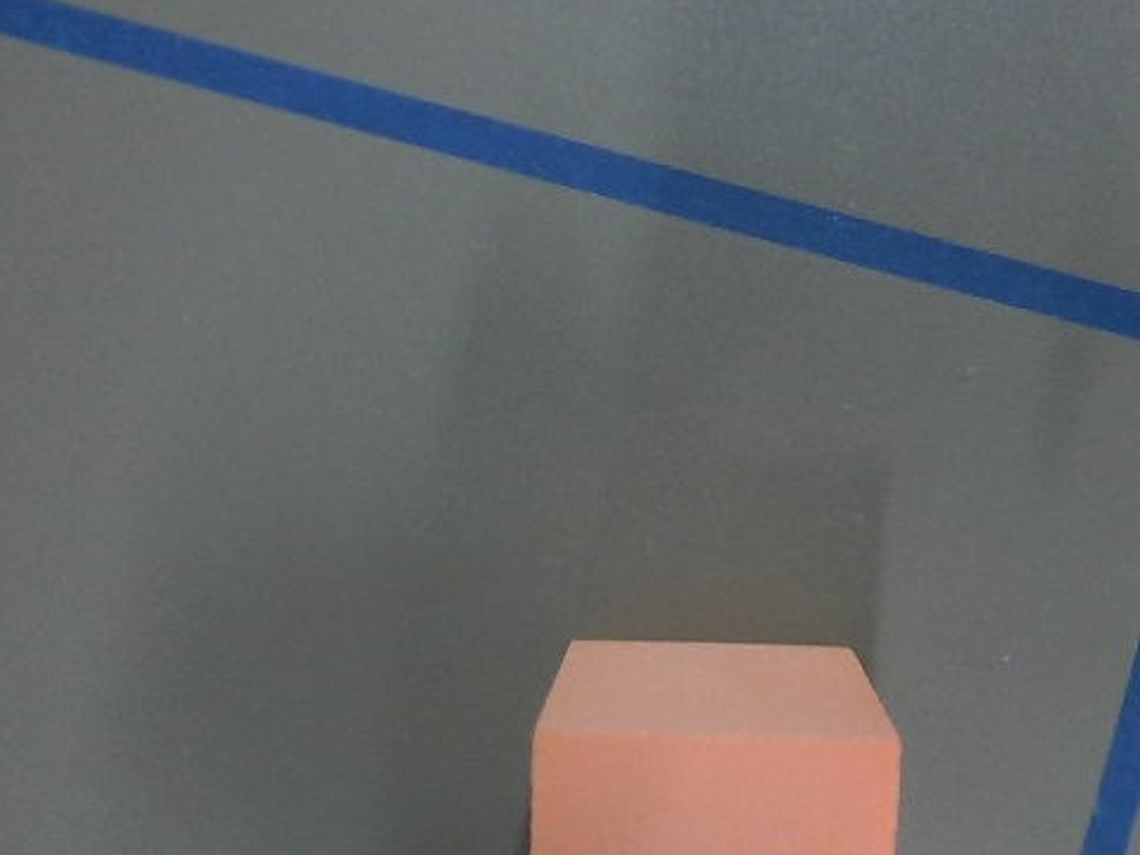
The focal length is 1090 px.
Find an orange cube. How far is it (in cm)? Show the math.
Pixel: (717, 780)
Endpoints: (533, 807), (896, 814)
Apparent size = √((896 - 533)² + (814 - 807)²) = 363 px
Actual size ≈ 6.1 cm
Distance from the camera = focal length · actual size / apparent size = 1090 · 6.1 / 363 = 18.3 cm
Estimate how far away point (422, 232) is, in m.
0.239
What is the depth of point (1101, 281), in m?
0.244
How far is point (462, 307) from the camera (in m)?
0.240
